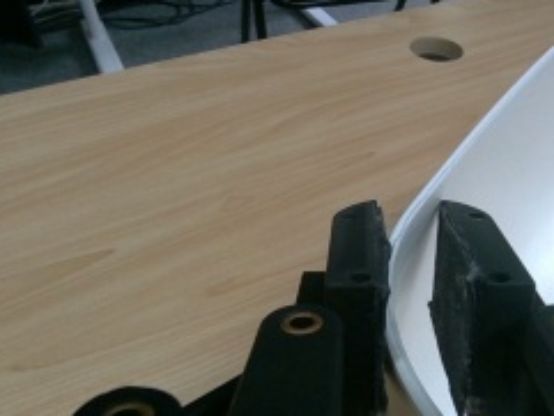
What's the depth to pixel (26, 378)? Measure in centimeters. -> 24.0 centimeters from the camera.
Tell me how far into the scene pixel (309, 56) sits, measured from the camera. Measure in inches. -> Around 17.6 inches.
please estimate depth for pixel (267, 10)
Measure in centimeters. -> I'd estimate 187.4 centimeters.
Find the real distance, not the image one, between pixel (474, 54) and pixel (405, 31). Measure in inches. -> Looks like 2.9 inches.
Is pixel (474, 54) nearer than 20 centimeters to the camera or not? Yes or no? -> No
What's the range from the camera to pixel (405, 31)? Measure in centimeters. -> I'd estimate 48.2 centimeters.
